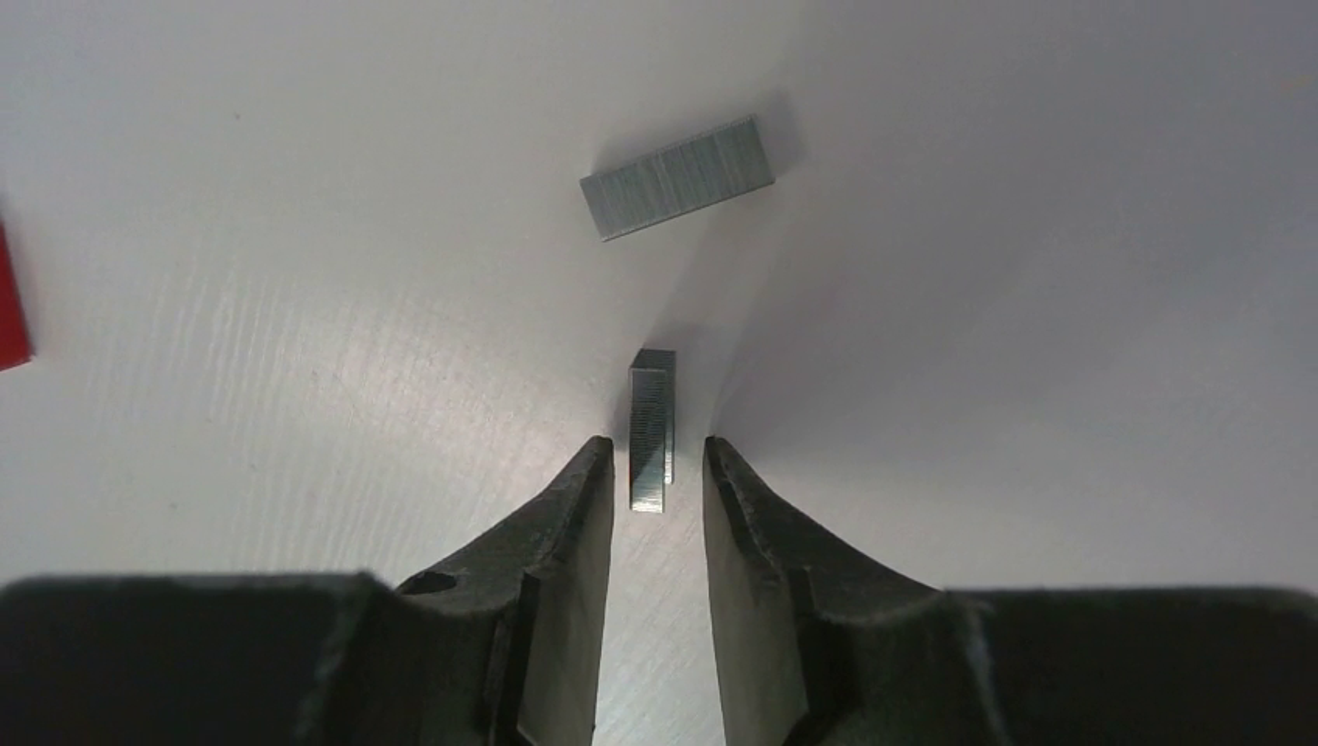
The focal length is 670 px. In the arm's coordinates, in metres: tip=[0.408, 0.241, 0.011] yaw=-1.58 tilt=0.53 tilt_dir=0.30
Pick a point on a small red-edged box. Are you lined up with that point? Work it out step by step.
Small red-edged box: at (16, 348)
Spot straight below the gripper: (656, 450)
Offset right in the picture ≈ -0.165 m
Offset up in the picture ≈ 0.013 m
Picture right, in the arm's axes = (cos(yaw), sin(yaw)) = (cos(-1.58), sin(-1.58)) = (-0.009, -1.000)
Picture up, in the arm's axes = (-sin(yaw), cos(yaw)) = (1.000, -0.009)
Move = offset right · picture right + offset up · picture up = -0.165 · (-0.009, -1.000) + 0.013 · (1.000, -0.009) = (0.014, 0.165) m
Goal = tip + move = (0.408, 0.241) + (0.014, 0.165) = (0.422, 0.406) m
Distance to move = √(0.014² + 0.165²) = 0.166 m
Lined up (within 0.02 m)? 0.166 ≥ 0.02, so no
